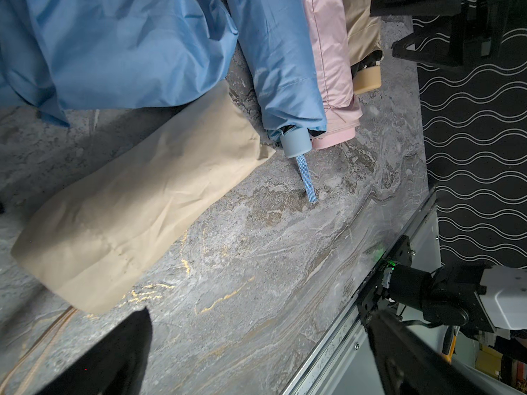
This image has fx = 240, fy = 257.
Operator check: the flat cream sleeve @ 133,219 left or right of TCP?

left

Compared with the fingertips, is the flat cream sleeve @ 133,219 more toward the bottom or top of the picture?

top

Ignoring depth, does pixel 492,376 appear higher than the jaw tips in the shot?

no

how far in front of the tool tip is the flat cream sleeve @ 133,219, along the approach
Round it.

6 cm

